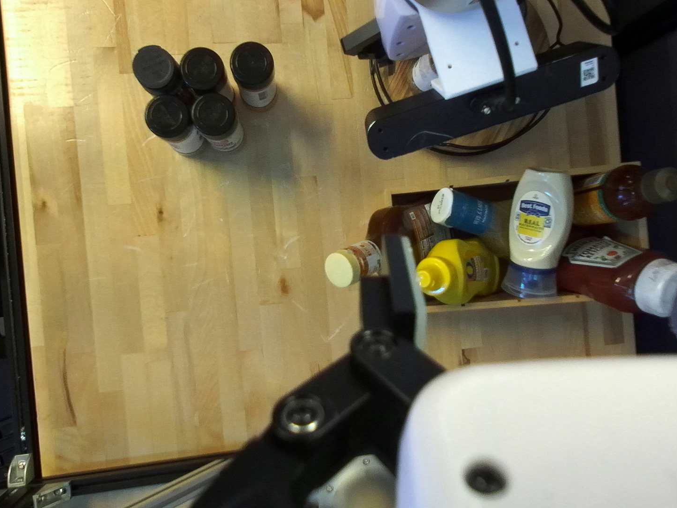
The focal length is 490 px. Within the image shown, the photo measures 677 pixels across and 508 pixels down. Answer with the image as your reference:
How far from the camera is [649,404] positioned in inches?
3.14

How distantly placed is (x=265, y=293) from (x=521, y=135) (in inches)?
14.77

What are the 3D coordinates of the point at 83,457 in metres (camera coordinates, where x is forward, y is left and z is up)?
(0.603, 0.306, -0.245)

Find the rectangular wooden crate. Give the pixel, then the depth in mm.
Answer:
(479, 184), 551 mm

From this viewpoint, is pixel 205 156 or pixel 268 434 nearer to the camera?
pixel 268 434

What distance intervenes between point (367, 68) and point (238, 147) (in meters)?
0.19

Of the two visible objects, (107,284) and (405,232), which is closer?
(405,232)

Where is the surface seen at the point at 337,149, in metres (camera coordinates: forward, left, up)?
(0.624, 0.001, 0.133)

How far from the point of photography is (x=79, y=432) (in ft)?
1.98

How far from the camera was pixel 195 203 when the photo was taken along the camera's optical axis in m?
0.61

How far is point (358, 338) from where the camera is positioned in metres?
0.12

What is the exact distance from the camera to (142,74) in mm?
494

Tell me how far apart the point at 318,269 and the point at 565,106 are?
0.39 meters

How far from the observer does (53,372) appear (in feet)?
1.96

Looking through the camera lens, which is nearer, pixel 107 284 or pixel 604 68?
pixel 604 68

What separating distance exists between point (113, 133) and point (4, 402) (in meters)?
0.49

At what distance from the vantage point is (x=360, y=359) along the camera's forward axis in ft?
0.36

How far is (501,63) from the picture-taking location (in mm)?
319
